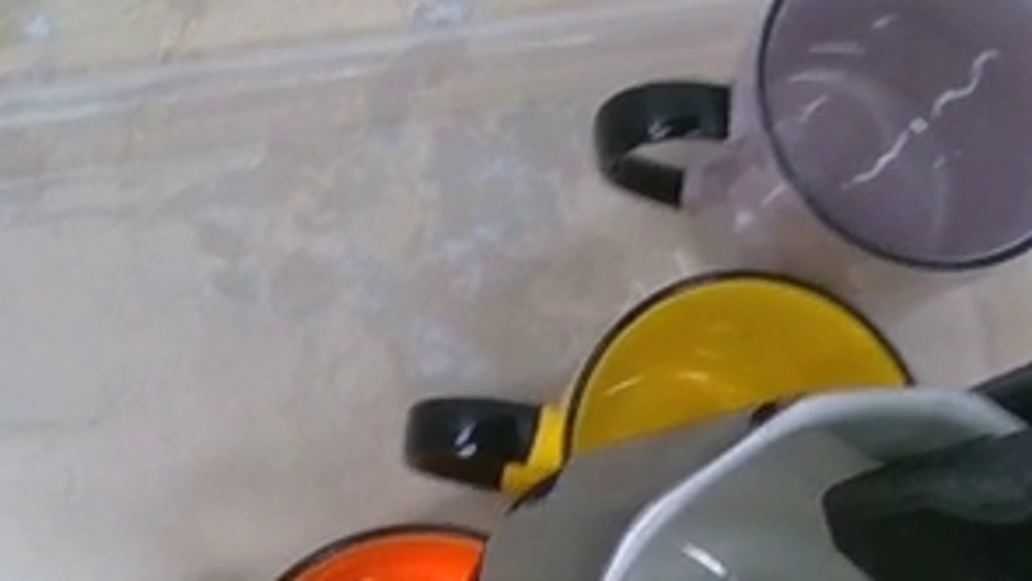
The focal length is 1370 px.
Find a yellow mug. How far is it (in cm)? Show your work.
Position in the image: (711, 344)
Endpoints: (404, 442), (859, 314)
Apparent size = √((859 − 404)² + (442 − 314)²) = 473 px
True size ≈ 11.0 cm
Depth = focal length × true size / apparent size = 1370 × 11.0 / 473 = 31.9 cm
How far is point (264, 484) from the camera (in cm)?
37.2
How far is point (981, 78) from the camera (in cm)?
37.0
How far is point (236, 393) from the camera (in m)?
0.374
